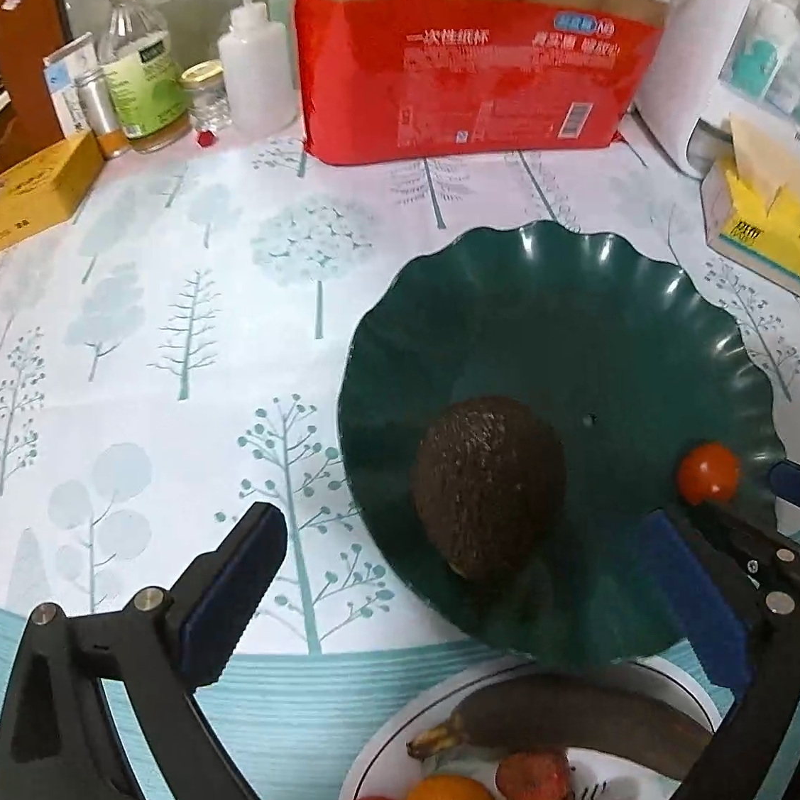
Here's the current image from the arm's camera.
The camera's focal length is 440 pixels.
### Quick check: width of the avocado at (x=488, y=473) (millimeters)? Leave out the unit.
58

